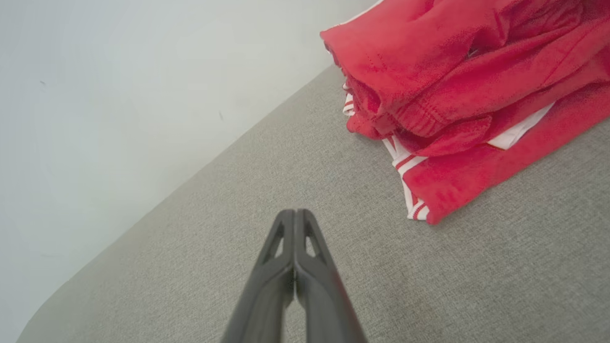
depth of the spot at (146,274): 302 mm
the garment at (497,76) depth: 166 mm
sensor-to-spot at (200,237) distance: 292 mm
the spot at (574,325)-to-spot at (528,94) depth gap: 50 mm
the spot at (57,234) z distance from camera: 664 mm
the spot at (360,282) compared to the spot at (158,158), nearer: the spot at (360,282)
